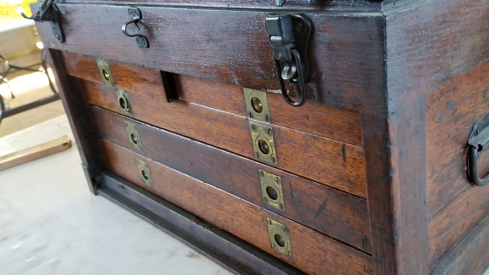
camera to the wooden drawer seen at [239, 136] distance pls
Answer in metres. Answer in JSON.
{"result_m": 0.787}

How far is the recessed brass pull plate seen at [263, 143] from me, looking through this camera? Answer in metres. Answer in JSON.
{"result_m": 0.762}

What depth would a depth sensor at the camera report for the black iron latch seen at [291, 51]? Answer in metres. Answer in JSON.
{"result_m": 0.618}

distance camera the point at [112, 119]
Answer in metres. Answer in JSON.
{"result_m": 1.017}

In the actual world, the recessed brass pull plate seen at [263, 143] is how far from the wooden drawer seen at [239, 136]? Answer in metres. Answer in JSON.
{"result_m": 0.038}

When you look at this photo, can you tell me which of the two, the point at [357, 104] or the point at [198, 18], is positioned farther away from the camera that took it? Answer in JSON.
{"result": "point at [198, 18]"}

The black iron latch seen at [291, 51] from the point at [112, 119], distance? Answer in metres. Answer in JSON.
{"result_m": 0.476}

